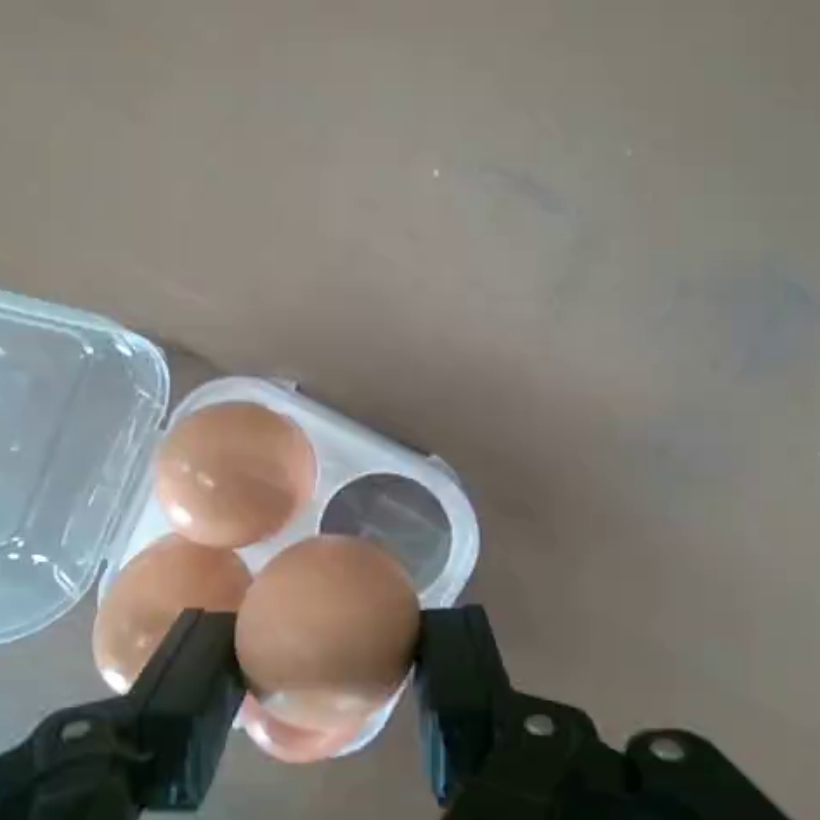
Would the brown-orange egg located at (326, 623) make it through a 2cm-wide passage? (yes/no) no
For a 2cm opening, is the brown egg located at (234, 463) narrow enough? (yes/no) no
I'd like to know the distance between the brown egg located at (234, 463) and the brown-orange egg located at (326, 623). Report lengths in cm. 7.2cm
